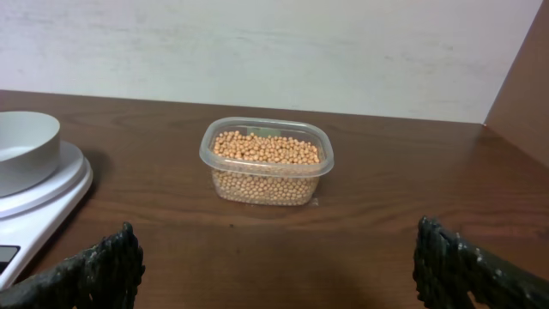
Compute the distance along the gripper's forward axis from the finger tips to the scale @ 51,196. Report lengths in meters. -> 0.17 meters
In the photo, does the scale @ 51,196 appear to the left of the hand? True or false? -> true
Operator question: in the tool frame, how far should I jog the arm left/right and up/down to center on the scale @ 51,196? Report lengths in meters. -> left 0.23 meters, then down 0.09 meters
